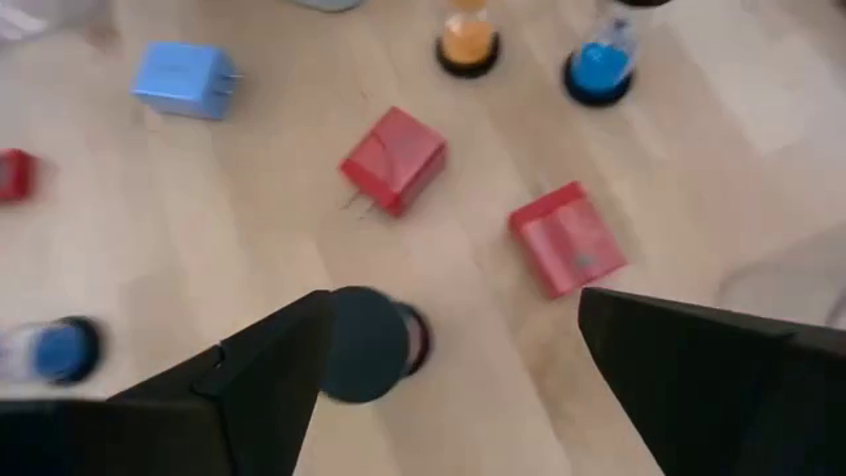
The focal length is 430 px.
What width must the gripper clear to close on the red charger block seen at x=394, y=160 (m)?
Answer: 0.056 m
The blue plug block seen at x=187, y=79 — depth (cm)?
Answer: 29.8 cm
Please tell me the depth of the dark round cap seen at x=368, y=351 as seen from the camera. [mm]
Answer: 170 mm
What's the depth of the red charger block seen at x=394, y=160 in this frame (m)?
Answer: 0.266 m
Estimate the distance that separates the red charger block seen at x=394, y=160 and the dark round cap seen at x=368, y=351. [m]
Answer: 0.133 m
